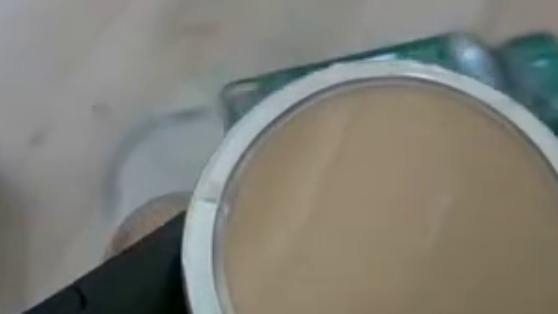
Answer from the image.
The spot at pixel (470, 81) or the spot at pixel (540, 94): which one is nearer the camera?
[A] the spot at pixel (540, 94)
[B] the spot at pixel (470, 81)
Answer:
B
What's the range from the camera to the spot at pixel (384, 256)?
[A] 0.055 meters
[B] 0.038 meters
[C] 0.081 meters
[D] 0.026 meters
Answer:
C
Tell me the distance from the camera to the spot at pixel (6, 307).
[A] 0.962 meters
[B] 0.453 meters
[C] 0.100 meters
[D] 0.213 meters
Answer:
D
